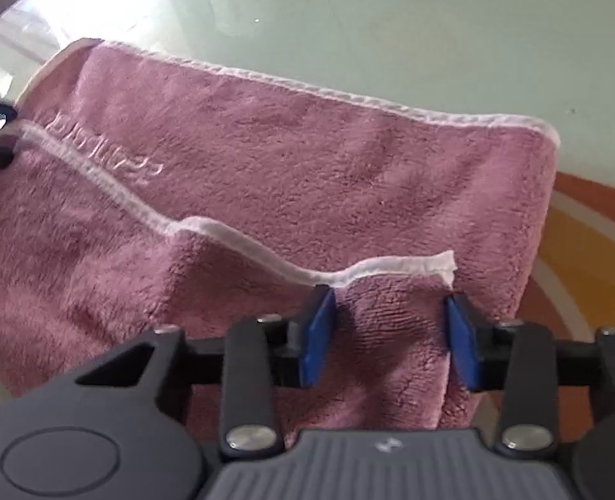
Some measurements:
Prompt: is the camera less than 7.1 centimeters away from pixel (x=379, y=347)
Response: No.

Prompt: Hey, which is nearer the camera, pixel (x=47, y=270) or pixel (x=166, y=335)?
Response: pixel (x=166, y=335)

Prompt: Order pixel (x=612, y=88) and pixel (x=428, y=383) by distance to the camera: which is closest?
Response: pixel (x=428, y=383)

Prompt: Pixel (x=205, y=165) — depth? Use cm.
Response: 23.2

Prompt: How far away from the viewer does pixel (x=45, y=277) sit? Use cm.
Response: 20.0

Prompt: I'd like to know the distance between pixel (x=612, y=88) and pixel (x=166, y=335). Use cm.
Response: 26.2

